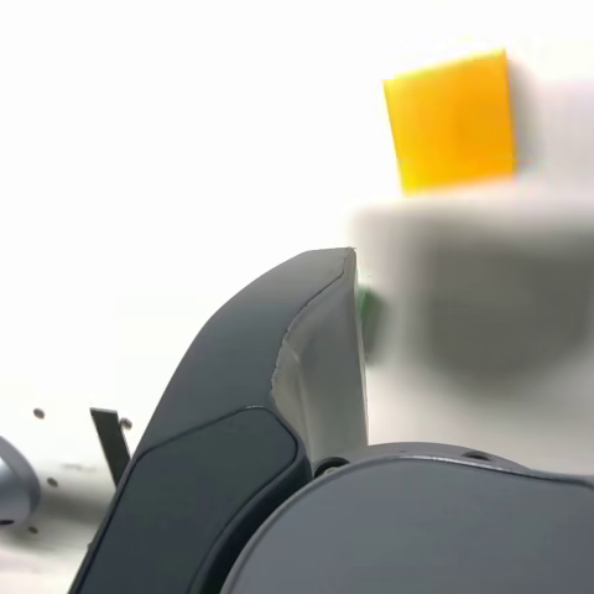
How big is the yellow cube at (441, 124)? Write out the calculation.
Actual size ≈ 3.9 cm
Edges: (393, 132), (510, 113)
Size in the image = √((510 - 393)² + (132 - 113)²) = 119 px
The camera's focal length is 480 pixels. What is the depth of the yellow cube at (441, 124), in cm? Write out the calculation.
Depth = focal length · actual size / size in the image = 480 · 3.9 / 119 = 15.7 cm
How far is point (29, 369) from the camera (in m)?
0.304
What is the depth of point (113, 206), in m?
0.241
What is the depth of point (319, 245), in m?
0.231
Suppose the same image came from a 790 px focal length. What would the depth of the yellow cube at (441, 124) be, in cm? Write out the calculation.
Depth = focal length · actual size / size in the image = 790 · 3.9 / 119 = 25.9 cm
